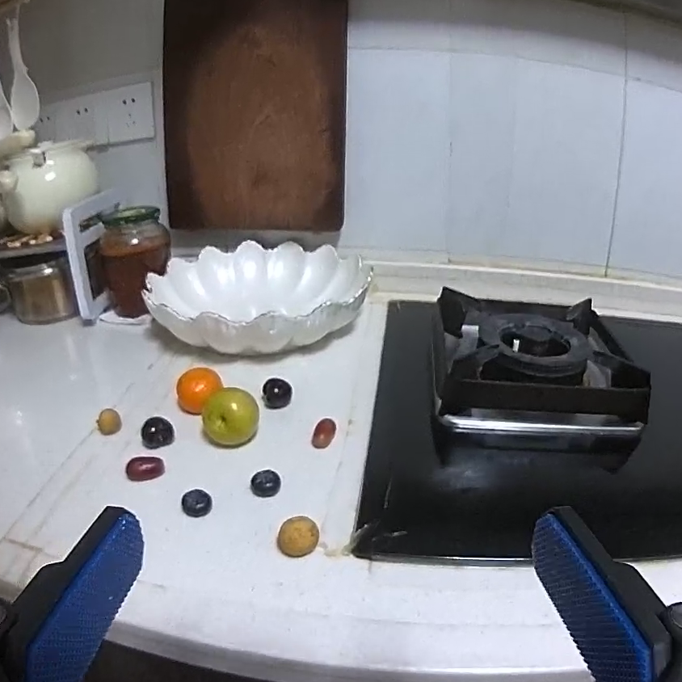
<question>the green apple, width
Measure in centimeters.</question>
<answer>4.8</answer>
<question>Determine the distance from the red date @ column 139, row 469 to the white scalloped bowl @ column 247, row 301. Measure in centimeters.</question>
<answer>35.9</answer>
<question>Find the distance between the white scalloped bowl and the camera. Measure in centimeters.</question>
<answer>68.5</answer>
